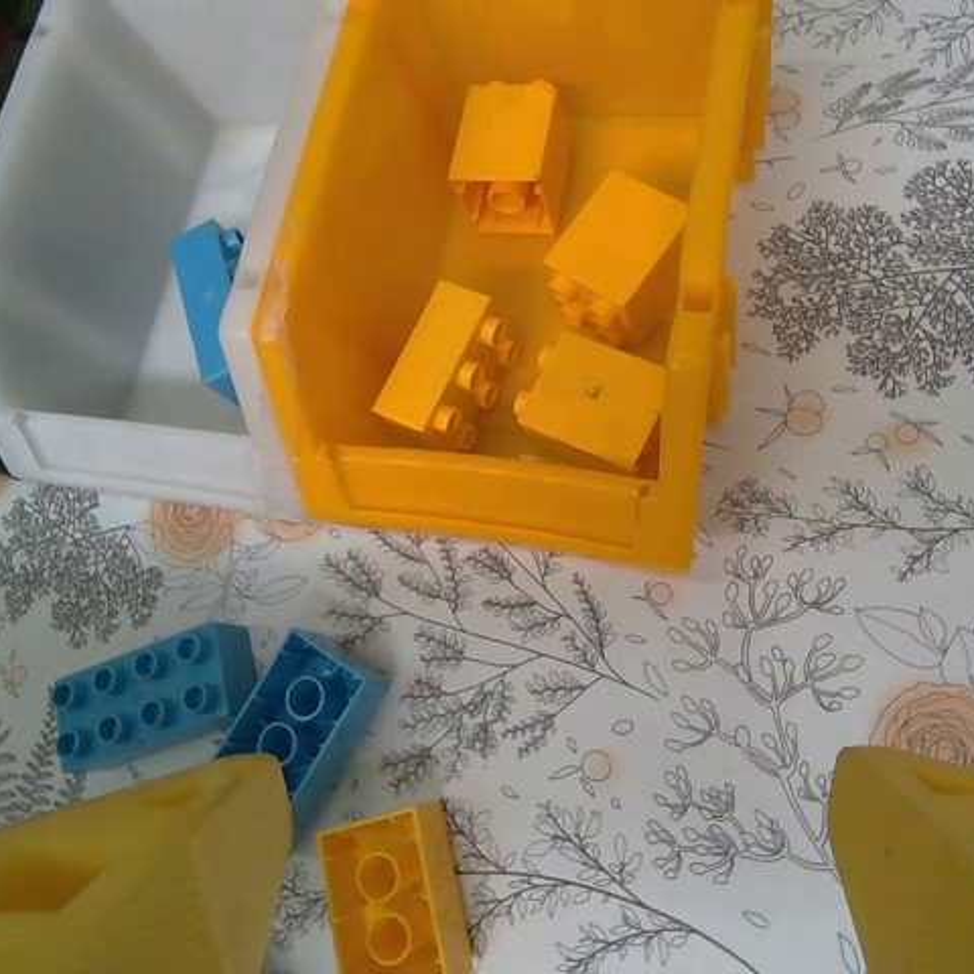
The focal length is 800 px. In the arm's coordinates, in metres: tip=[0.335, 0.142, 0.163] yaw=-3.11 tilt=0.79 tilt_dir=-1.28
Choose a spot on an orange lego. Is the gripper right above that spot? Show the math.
Orange lego: at (396, 912)
Going straight down, the gripper lands at: (682, 763)
Error right in the image ~ -0.079 m
Error up in the image ~ -0.039 m
Image right, in the arm's axes = (cos(yaw), sin(yaw)) = (cos(-3.11), sin(-3.11)) = (-1.000, -0.032)
Image up, in the arm's axes = (-sin(yaw), cos(yaw)) = (0.032, -1.000)
Move = error right * image right + error up * image up = -0.079 * (-1.000, -0.032) + (-0.039) * (0.032, -1.000) = (0.078, 0.042) m
Goal = tip + move = (0.335, 0.142) + (0.078, 0.042) = (0.413, 0.184) m
Distance to move = sqrt(0.078**2 + 0.042**2) = 0.089 m
Lined up (within 0.02 m)? 0.089 >= 0.02, so no
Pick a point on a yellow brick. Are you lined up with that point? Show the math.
Yellow brick: at (613, 262)
Going straight down, the gripper lands at: (682, 763)
Error right in the image ~ -0.007 m
Error up in the image ~ 0.144 m
Image right, in the arm's axes = (cos(yaw), sin(yaw)) = (cos(-3.11), sin(-3.11)) = (-1.000, -0.032)
Image up, in the arm's axes = (-sin(yaw), cos(yaw)) = (0.032, -1.000)
Move = error right * image right + error up * image up = -0.007 * (-1.000, -0.032) + 0.144 * (0.032, -1.000) = (0.012, -0.144) m
Goal = tip + move = (0.335, 0.142) + (0.012, -0.144) = (0.347, -0.002) m
Distance to move = sqrt(0.012**2 + (-0.144)**2) = 0.144 m
Lined up (within 0.02 m)? 0.144 >= 0.02, so no
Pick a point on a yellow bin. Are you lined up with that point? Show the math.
Yellow bin: at (662, 80)
Going straight down, the gripper lands at: (682, 763)
Error right in the image ~ 0.011 m, ignoring height (the point only appears left of the landing spot because of the viewpoint)
Error up in the image ~ 0.222 m
Image right, in the arm's axes = (cos(yaw), sin(yaw)) = (cos(-3.11), sin(-3.11)) = (-1.000, -0.032)
Image up, in the arm's axes = (-sin(yaw), cos(yaw)) = (0.032, -1.000)
Move = error right * image right + error up * image up = 0.011 * (-1.000, -0.032) + 0.222 * (0.032, -1.000) = (-0.004, -0.222) m
Goal = tip + move = (0.335, 0.142) + (-0.004, -0.222) = (0.331, -0.080) m
Distance to move = sqrt((-0.004)**2 + (-0.222)**2) = 0.222 m
Lined up (within 0.02 m)? 0.222 >= 0.02, so no
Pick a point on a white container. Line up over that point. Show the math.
White container: at (141, 130)
Going straight down, the gripper lands at: (682, 763)
Error right in the image ~ -0.188 m
Error up in the image ~ 0.233 m
Image right, in the arm's axes = (cos(yaw), sin(yaw)) = (cos(-3.11), sin(-3.11)) = (-1.000, -0.032)
Image up, in the arm's axes = (-sin(yaw), cos(yaw)) = (0.032, -1.000)
Move = error right * image right + error up * image up = -0.188 * (-1.000, -0.032) + 0.233 * (0.032, -1.000) = (0.195, -0.227) m
Goal = tip + move = (0.335, 0.142) + (0.195, -0.227) = (0.530, -0.085) m
Distance to move = sqrt(0.195**2 + (-0.227)**2) = 0.299 m
Lined up to begin with (within 0.02 m)? 0.299 >= 0.02, so no
